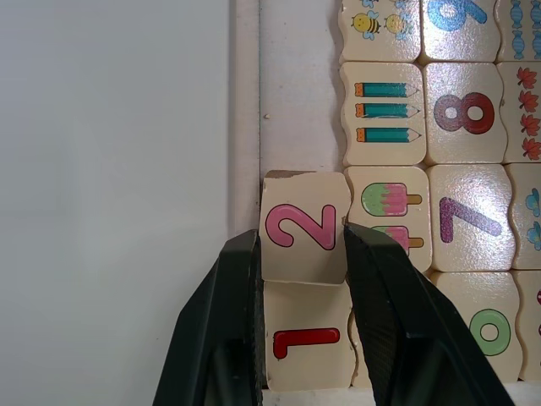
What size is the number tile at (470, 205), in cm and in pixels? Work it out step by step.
Physical size ≈ 3.5 cm
Edge pixels: (468, 165), (474, 270)
Size in the image = sqrt((474 - 468)^2 + (270 - 165)^2) = 105 px
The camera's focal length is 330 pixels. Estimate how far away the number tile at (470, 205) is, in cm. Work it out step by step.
Depth = focal length * physical size / size in the image = 330 * 3.5 / 105 = 11.0 cm
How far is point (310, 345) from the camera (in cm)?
10.2
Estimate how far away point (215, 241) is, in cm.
10.8
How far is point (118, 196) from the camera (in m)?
0.109
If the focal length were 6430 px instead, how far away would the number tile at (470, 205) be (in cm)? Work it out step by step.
Depth = focal length * physical size / size in the image = 6430 * 3.5 / 105 = 214.3 cm
